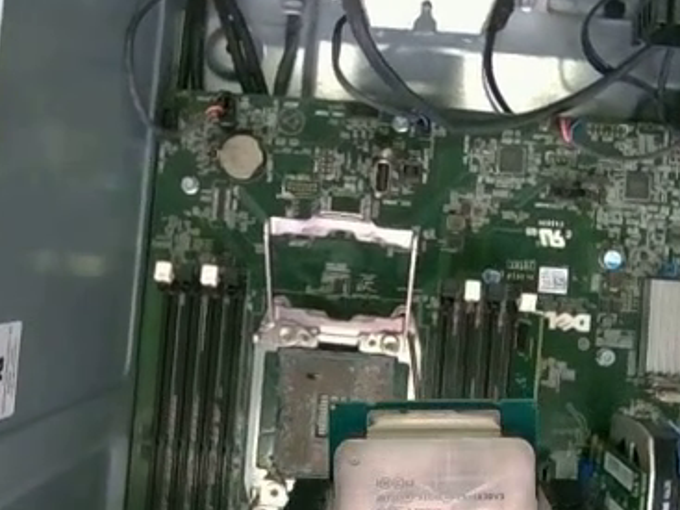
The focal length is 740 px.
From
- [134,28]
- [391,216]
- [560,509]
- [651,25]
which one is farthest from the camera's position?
[391,216]

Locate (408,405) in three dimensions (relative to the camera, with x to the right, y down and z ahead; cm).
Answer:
(1.6, 3.4, 16.7)

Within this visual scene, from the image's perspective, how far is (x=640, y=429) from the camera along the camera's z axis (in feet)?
0.894

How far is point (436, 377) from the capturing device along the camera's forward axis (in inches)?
12.87

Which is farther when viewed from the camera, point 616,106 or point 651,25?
point 616,106

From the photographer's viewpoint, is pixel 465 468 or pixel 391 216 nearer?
pixel 465 468

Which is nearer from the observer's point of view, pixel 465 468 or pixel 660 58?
pixel 465 468

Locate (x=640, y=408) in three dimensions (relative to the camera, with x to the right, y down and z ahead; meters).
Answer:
(0.135, 0.069, 0.323)

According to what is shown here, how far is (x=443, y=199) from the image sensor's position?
1.091ft

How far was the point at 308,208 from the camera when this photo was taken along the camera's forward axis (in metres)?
0.338

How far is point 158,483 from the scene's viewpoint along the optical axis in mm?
341

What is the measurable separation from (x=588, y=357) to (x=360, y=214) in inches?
4.78

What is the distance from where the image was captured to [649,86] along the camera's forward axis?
31.7cm

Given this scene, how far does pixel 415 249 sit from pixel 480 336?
4.8 cm

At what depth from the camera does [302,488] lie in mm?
153

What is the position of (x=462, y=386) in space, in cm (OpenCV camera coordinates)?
(5.5, 5.8, 32.7)

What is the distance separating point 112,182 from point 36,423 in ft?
0.323

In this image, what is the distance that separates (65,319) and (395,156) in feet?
0.503

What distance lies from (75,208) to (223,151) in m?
0.083

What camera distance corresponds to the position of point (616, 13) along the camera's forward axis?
342 mm

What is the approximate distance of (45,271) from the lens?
0.834ft

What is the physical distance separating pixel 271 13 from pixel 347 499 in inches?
10.50

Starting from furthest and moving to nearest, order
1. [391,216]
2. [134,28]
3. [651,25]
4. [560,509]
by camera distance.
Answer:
[391,216]
[134,28]
[651,25]
[560,509]
